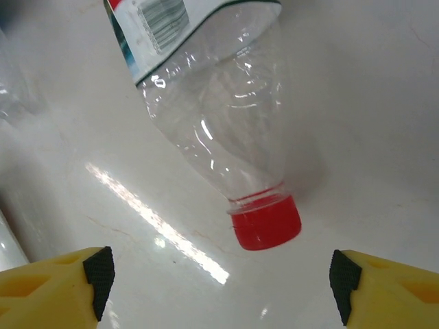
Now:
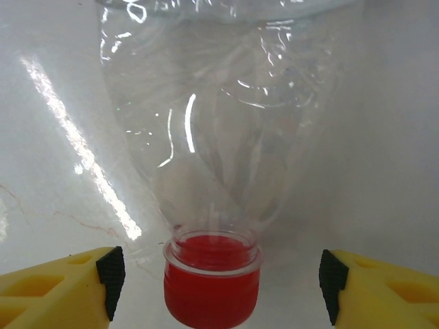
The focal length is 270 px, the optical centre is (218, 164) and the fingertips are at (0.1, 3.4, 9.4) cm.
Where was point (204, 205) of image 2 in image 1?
[245, 180]
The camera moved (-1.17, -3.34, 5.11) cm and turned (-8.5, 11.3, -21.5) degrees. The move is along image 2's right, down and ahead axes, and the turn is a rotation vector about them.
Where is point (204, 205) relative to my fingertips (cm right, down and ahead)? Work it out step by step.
In image 1: (245, 180)
Lens distortion: small
With the camera's turn undone = (245, 180) rotated by (8.5, -11.3, 21.5) degrees = (192, 140)
Parallax in y = 140 - 205 = -65 px
Pixels from centre = 140 - 164 = -24 px
Depth = (focal length * move down - pixels from centre * move ahead) / parallax = (270 * (-3.34) - (-24) * 5.11) / (-65) = (-901.8 - (-122.64)) / (-65) = -779.16 / (-65) = 12.0 cm
Right of the camera = (x - centre x) * depth / focal length = (204 - 218) * 12.0 / 270 = -0.6 cm
Down from the camera = (y - centre y) * depth / focal length = (205 - 164) * 12.0 / 270 = 1.8 cm
From the fingertips = (right, down, depth) - fingertips = (-0.6, 1.8, 12.0) - (0.1, 3.4, 9.4) = (-0.7, -1.6, 2.6) cm
Would closing now pinch that exact spot? no
